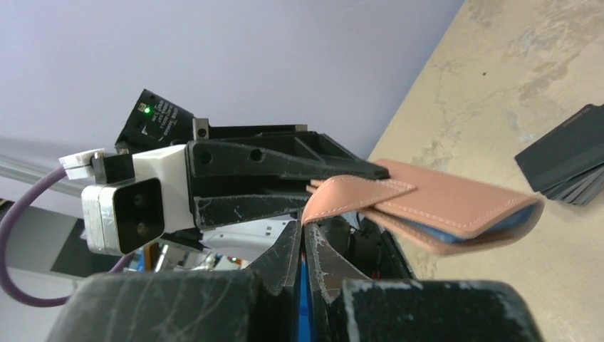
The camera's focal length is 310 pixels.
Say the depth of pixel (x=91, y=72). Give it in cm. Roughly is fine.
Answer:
Around 62 cm.
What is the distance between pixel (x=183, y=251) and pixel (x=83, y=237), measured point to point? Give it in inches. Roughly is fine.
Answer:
About 14 in apart.
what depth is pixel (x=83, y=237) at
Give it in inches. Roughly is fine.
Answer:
Looks like 43 in.
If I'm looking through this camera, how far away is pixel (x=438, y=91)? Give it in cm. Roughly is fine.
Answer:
It's about 58 cm away.
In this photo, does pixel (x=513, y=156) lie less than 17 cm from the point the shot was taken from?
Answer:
No
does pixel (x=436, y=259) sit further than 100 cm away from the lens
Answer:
No
